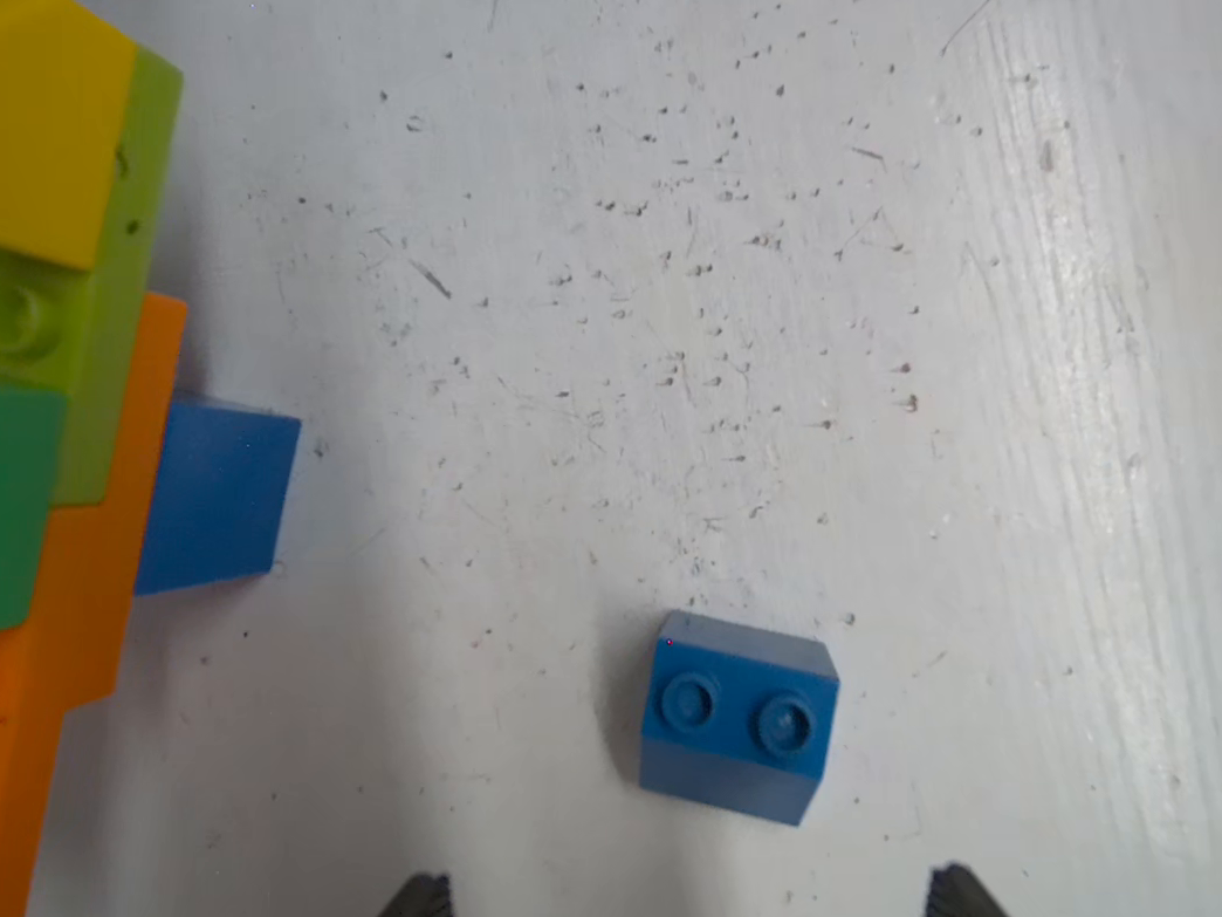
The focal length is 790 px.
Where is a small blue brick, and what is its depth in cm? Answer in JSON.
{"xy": [740, 710], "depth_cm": 13.4}
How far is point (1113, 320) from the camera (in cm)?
15.5
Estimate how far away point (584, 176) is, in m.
0.166
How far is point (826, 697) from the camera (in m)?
0.134
